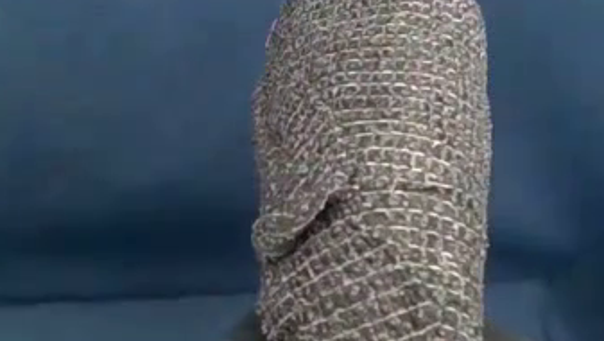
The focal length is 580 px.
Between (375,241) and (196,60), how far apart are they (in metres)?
0.10

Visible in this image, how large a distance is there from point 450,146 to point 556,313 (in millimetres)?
209

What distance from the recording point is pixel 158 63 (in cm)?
15.4

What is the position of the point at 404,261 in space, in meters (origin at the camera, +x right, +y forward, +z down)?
(0.013, 0.073, 0.012)

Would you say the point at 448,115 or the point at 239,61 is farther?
the point at 239,61

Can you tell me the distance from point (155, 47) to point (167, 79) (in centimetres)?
1.1

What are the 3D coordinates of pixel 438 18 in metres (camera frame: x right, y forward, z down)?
(0.021, 0.092, -0.023)

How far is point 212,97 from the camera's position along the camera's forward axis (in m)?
0.17

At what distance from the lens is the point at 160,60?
0.15 metres

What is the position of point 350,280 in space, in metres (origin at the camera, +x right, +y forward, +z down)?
(0.006, 0.073, 0.014)

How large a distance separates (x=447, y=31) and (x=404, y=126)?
2.0 cm

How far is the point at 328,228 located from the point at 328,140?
13mm

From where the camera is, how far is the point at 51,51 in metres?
0.15

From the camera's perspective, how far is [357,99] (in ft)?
0.27

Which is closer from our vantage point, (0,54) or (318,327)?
(318,327)

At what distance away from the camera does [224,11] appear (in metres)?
0.14

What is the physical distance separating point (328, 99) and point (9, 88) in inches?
4.14

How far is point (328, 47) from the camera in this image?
9.0cm

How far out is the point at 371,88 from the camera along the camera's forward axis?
0.08 metres

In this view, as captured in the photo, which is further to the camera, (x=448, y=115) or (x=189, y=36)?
(x=189, y=36)

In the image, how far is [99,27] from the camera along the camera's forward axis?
0.14 meters
